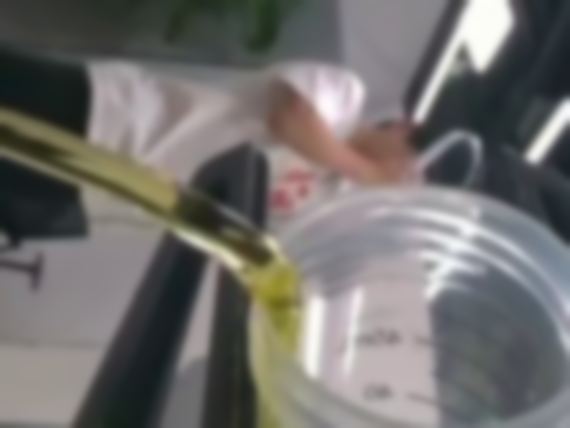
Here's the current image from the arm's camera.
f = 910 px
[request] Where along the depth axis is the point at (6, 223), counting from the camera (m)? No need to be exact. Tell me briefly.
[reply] About 2.9 meters.
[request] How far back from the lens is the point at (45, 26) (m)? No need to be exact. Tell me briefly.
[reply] Roughly 3.3 meters.
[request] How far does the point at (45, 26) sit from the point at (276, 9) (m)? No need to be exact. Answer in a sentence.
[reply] It comes to 0.8 meters.
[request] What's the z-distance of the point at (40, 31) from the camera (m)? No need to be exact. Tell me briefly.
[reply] Roughly 3.2 meters.
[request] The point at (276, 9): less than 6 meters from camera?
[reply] yes
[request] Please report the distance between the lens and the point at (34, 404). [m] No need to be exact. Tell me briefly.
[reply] Roughly 1.9 meters from the viewpoint.
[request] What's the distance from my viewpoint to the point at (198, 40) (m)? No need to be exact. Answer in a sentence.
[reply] It's about 3.3 meters away.
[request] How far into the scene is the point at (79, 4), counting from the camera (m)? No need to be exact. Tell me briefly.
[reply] Roughly 3.4 meters from the viewpoint.
